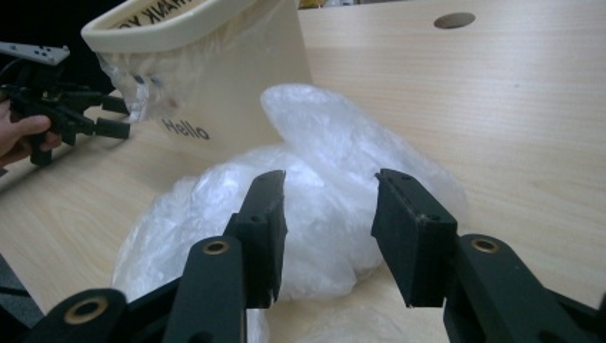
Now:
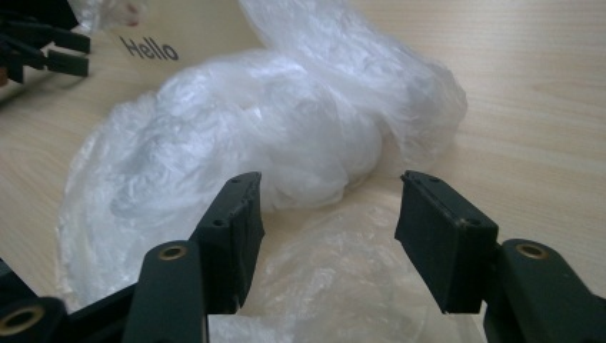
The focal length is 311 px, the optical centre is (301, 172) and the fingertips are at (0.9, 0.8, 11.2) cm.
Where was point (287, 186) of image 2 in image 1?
[302, 284]
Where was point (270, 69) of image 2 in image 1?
[289, 175]
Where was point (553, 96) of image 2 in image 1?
[552, 194]
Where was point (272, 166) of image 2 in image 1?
[290, 260]
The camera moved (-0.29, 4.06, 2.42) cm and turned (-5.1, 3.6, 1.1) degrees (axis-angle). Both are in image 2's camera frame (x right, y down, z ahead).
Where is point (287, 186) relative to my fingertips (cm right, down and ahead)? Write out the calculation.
Match in image 1: (302, 284)
Lens distortion: small
Corrected for the turn = (302, 284) rotated by (5.1, -3.6, -1.1) degrees = (285, 254)
Shift in y = 254 − 186 = 68 px
Pixels from centre = 254 − 172 = 82 px
Depth = (focal length × move down − pixels from centre × move ahead) ÷ shift = (311 × 4.06 − 82 × 2.42) ÷ 68 = (1262.66 − 198.44) ÷ 68 = 1064.22 ÷ 68 = 15.7 cm
Right of the camera = (x − centre x) × depth ÷ focal length = (287 − 301) × 15.7 ÷ 311 = -0.7 cm
Down from the camera = (y − centre y) × depth ÷ focal length = (186 − 172) × 15.7 ÷ 311 = 0.7 cm
Offset = (right, down, depth) − fingertips = (-0.7, 0.7, 15.7) − (0.9, 0.8, 11.2) = (-1.6, -0.1, 4.5) cm
Would closing now pinch that exact spot? no
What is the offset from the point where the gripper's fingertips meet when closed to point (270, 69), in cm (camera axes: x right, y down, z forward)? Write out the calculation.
Match in image 1: (289, 175)
Lens distortion: small
Corrected for the turn = (289, 175) rotated by (5.1, -3.6, -1.1) degrees = (269, 148)
Shift in y = 148 − 69 = 79 px
Pixels from centre = 148 − 172 = -24 px
Depth = (focal length × move down − pixels from centre × move ahead) ÷ shift = (311 × 4.06 − (-24) × 2.42) ÷ 79 = (1262.66 − (-58.08)) ÷ 79 = 1320.74 ÷ 79 = 16.7 cm
Right of the camera = (x − centre x) × depth ÷ focal length = (270 − 301) × 16.7 ÷ 311 = -1.7 cm
Down from the camera = (y − centre y) × depth ÷ focal length = (69 − 172) × 16.7 ÷ 311 = -5.5 cm
Offset = (right, down, depth) − fingertips = (-1.7, -5.5, 16.7) − (0.9, 0.8, 11.2) = (-2.6, -6.3, 5.5) cm
Would closing now pinch that exact spot? no
